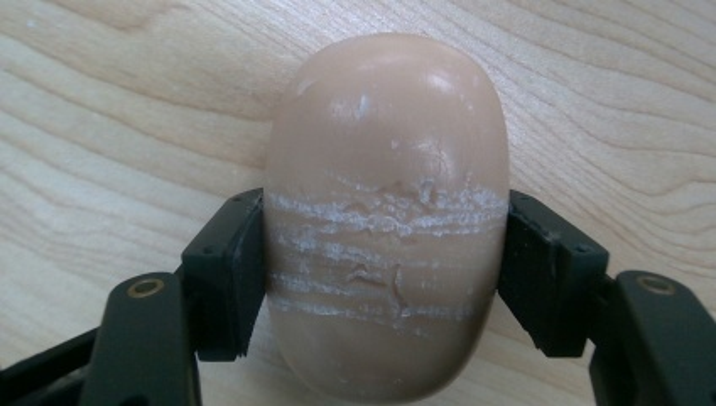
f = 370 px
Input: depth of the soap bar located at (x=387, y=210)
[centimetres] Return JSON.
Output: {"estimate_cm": 7.3}
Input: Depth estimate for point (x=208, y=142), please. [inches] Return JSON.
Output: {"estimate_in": 4.0}
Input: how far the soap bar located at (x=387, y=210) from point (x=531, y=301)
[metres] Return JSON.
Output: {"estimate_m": 0.037}
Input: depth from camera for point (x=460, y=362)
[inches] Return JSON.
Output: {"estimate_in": 3.3}
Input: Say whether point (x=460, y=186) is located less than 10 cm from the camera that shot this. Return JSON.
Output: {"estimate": true}
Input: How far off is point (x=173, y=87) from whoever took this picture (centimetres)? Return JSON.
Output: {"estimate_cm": 9.9}
